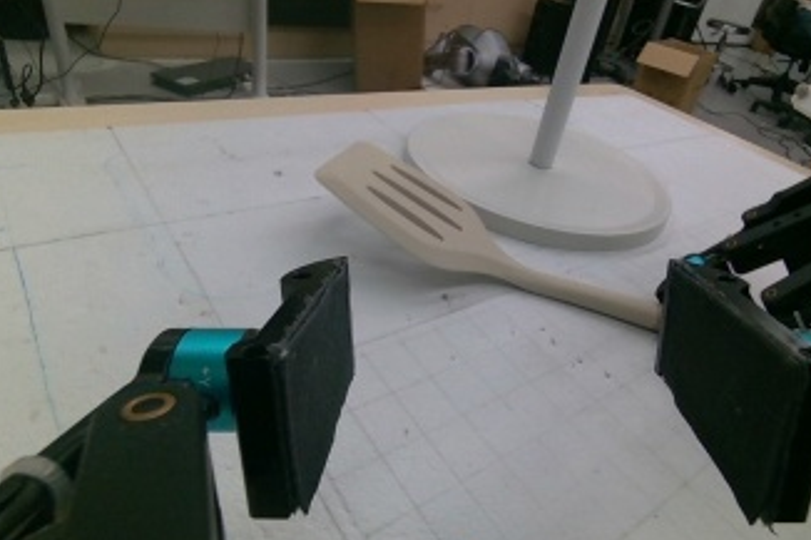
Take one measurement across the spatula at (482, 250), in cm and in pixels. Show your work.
Real size ≈ 16.6 cm
Endpoints: (326, 162), (590, 311)
Size in the image = sqrt((590 - 326)^2 + (311 - 162)^2) = 303 px
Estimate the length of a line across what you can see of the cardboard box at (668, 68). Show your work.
Real size ≈ 37.1 cm
Endpoints: (641, 57), (703, 83)
Size in the image = sqrt((703 - 641)^2 + (83 - 57)^2) = 67 px
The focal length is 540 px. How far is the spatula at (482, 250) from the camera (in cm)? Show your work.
Distance = focal length * real size / size in the image = 540 * 16.6 / 303 = 29.6 cm
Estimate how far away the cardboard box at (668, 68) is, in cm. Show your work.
Distance = focal length * real size / size in the image = 540 * 37.1 / 67 = 299.0 cm
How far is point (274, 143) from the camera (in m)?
0.392
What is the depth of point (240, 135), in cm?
39.2
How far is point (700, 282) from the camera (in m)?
0.091
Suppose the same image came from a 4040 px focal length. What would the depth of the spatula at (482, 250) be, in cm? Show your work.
Distance = focal length * real size / size in the image = 4040 * 16.6 / 303 = 221.3 cm
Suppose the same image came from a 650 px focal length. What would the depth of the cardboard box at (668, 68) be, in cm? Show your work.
Distance = focal length * real size / size in the image = 650 * 37.1 / 67 = 359.9 cm
